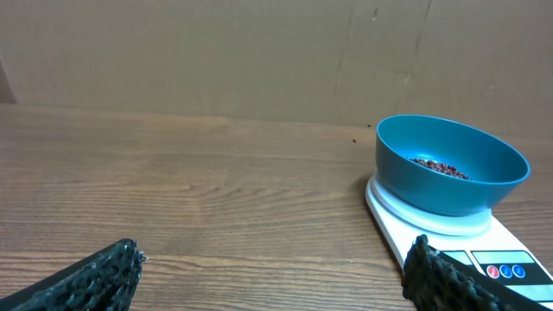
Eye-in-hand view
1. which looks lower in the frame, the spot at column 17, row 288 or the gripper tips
The spot at column 17, row 288
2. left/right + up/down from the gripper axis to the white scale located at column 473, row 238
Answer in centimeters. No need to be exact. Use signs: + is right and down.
22, 15
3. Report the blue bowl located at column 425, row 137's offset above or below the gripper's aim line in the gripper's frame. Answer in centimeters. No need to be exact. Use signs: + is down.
9
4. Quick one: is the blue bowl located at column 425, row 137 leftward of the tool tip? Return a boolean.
False
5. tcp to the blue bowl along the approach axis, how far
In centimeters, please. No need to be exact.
32
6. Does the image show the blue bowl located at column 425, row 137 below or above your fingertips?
Above
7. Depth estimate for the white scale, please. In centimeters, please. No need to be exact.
32
